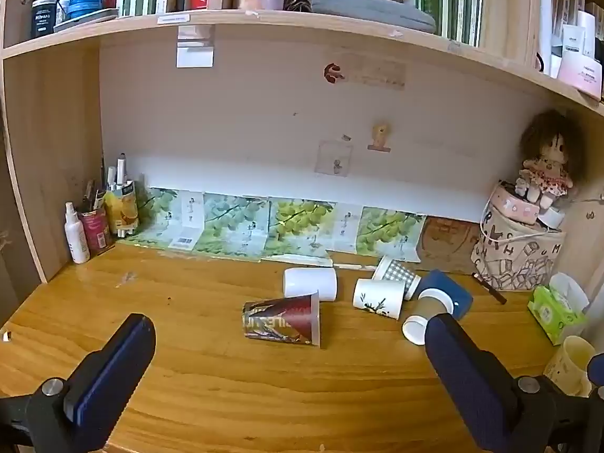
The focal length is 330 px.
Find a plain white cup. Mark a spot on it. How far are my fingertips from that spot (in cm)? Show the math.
Where the fingertips would meet: at (286, 308), depth ~ 13.1 cm
Plain white cup: at (299, 281), depth ~ 54.8 cm
Ahead = object depth - fingertip depth = 54.8 - 13.1 = 41.7 cm
Right of the fingertips ~ 2.2 cm
Down from the fingertips ~ 6.4 cm
Total distance = sqrt(ahead**2 + right**2 + down**2) = sqrt(41.7**2 + 2.2**2 + 6.4**2) = 42.2 cm
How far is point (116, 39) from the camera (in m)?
0.561
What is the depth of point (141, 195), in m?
0.735
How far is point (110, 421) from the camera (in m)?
0.070
